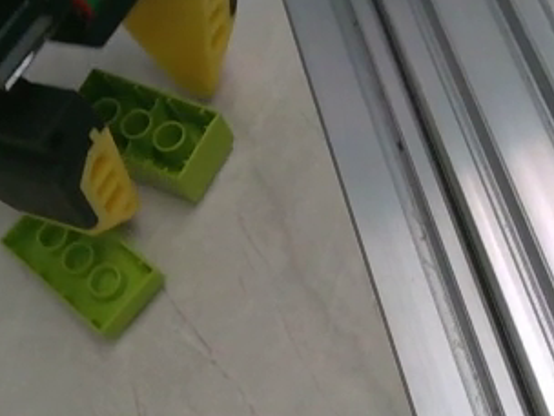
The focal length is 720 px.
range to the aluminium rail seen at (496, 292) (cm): 25
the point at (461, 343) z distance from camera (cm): 24
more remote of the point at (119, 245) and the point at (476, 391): point at (119, 245)
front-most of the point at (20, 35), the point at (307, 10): point at (20, 35)
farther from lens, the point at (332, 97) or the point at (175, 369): point at (332, 97)
